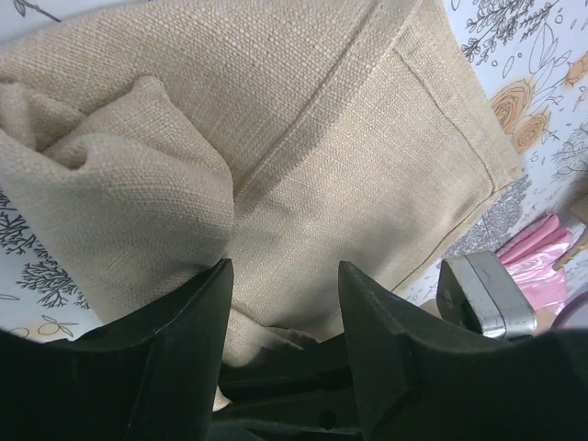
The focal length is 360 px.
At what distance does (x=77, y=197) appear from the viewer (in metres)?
0.09

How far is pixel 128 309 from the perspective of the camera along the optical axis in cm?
12.2

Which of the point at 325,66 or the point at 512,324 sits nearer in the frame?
the point at 325,66

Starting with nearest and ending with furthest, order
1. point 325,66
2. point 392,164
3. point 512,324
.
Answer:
point 325,66
point 512,324
point 392,164

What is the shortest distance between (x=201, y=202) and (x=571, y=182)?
13.10 inches

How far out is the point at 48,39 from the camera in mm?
79

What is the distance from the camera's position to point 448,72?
0.15 meters

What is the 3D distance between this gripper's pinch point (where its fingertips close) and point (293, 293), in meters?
0.05

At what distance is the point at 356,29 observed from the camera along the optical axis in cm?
11.2

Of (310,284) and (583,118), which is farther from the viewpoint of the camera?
(583,118)

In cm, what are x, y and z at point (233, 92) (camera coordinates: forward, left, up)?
(10.8, 1.6, 3.9)

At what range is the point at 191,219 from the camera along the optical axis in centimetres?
10.4

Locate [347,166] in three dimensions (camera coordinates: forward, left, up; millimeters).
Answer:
(153, -26, 24)

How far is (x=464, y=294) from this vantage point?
15.1 centimetres

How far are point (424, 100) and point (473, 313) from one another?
0.09m

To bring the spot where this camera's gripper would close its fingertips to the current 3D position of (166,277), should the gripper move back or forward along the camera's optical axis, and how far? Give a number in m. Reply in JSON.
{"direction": "back", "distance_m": 0.031}

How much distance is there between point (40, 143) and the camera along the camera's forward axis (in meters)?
0.09

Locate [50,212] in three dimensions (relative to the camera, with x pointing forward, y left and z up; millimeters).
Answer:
(88, 58, 3)

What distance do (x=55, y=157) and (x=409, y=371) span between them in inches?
3.66

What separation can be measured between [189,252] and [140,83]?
0.05m

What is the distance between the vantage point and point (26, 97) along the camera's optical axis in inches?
3.25

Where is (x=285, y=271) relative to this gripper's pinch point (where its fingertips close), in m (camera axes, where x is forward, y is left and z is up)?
(0.027, -0.001, -0.005)

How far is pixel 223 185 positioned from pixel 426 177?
0.389 feet

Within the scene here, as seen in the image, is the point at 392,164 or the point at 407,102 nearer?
the point at 407,102

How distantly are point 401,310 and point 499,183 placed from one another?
0.18 meters

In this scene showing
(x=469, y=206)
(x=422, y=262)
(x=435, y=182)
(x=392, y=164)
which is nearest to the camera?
(x=392, y=164)

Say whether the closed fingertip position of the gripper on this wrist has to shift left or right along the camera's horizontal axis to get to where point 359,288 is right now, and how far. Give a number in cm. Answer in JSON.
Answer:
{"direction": "right", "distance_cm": 2.3}
